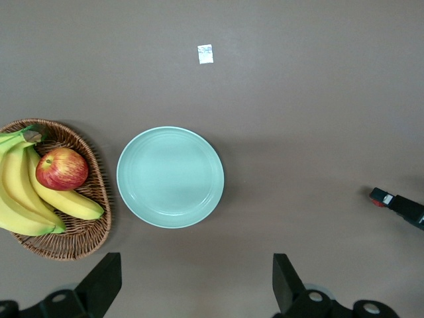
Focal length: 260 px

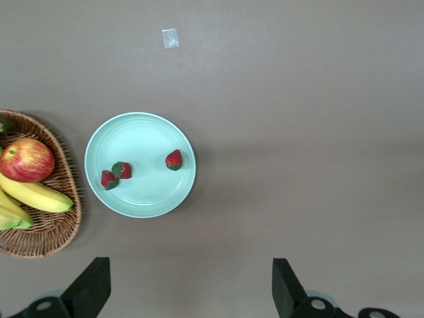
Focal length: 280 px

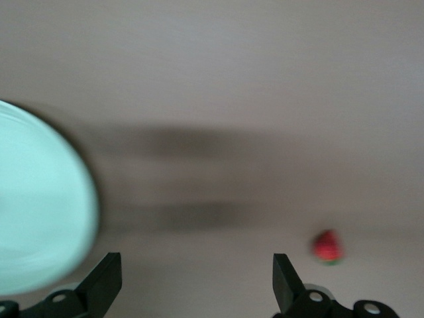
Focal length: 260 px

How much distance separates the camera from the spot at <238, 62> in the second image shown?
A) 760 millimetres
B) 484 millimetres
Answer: B) 484 millimetres
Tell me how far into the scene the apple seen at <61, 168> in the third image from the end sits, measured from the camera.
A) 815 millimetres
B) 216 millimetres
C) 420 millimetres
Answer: C) 420 millimetres
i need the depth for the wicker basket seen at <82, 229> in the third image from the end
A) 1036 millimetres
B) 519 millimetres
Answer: B) 519 millimetres
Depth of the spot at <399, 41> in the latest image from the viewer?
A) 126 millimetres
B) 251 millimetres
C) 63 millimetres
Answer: B) 251 millimetres
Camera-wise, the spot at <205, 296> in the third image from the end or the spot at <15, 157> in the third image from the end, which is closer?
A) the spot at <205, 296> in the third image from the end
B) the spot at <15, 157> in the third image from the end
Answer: B) the spot at <15, 157> in the third image from the end
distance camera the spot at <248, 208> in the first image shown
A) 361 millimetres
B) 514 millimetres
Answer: B) 514 millimetres
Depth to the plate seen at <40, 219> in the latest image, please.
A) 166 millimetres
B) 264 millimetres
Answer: B) 264 millimetres
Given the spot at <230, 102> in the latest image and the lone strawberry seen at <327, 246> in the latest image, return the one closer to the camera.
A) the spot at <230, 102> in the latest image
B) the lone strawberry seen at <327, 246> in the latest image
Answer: A) the spot at <230, 102> in the latest image
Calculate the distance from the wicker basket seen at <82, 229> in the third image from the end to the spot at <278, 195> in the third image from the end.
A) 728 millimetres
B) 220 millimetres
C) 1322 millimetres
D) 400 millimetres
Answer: D) 400 millimetres
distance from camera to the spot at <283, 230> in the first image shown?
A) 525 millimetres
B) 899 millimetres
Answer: A) 525 millimetres
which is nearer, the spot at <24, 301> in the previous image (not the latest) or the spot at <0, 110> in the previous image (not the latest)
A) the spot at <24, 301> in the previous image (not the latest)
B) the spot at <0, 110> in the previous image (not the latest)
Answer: B) the spot at <0, 110> in the previous image (not the latest)
